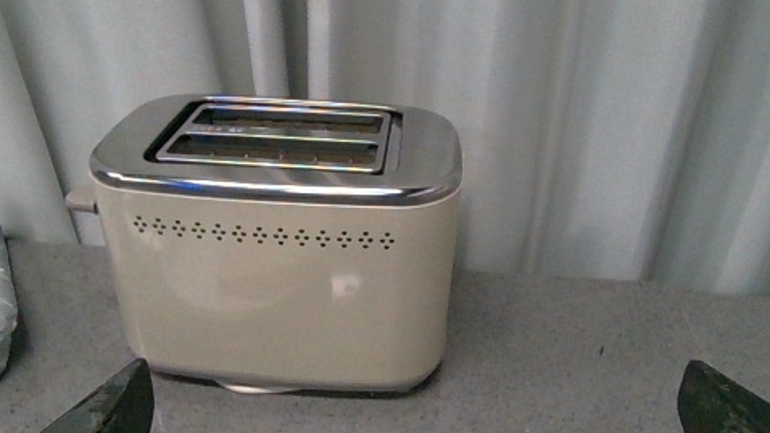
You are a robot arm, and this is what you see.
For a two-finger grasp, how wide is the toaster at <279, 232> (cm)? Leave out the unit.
23.3
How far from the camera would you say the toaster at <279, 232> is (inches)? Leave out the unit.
15.8
